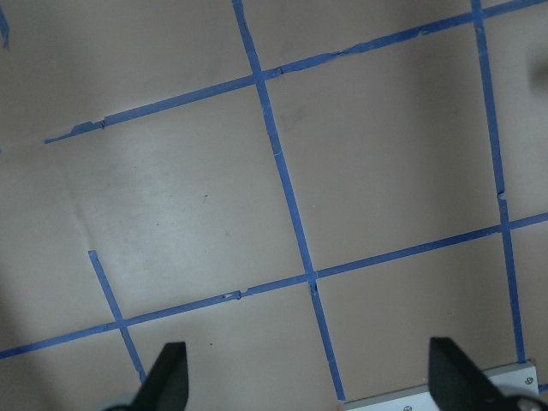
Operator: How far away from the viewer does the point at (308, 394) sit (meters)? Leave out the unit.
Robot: 0.527
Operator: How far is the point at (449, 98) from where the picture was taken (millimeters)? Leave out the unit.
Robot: 434
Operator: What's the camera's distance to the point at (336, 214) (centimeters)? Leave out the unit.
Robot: 46.7
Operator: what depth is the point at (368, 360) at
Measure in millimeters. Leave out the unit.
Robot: 515
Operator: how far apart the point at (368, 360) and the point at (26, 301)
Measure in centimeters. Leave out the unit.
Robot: 43.8
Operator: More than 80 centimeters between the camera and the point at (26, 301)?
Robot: no
